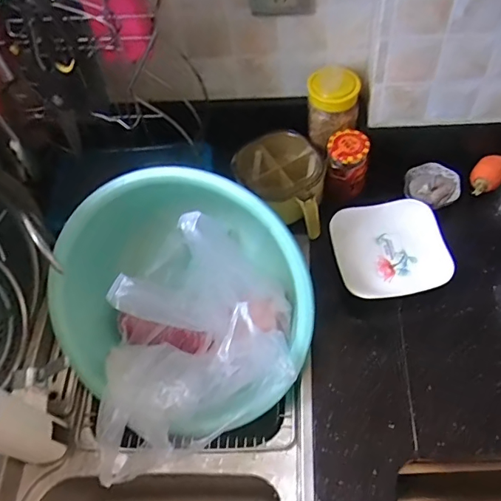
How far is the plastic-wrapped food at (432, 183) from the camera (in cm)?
80.6
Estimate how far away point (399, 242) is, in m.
0.736
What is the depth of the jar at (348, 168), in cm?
77.0
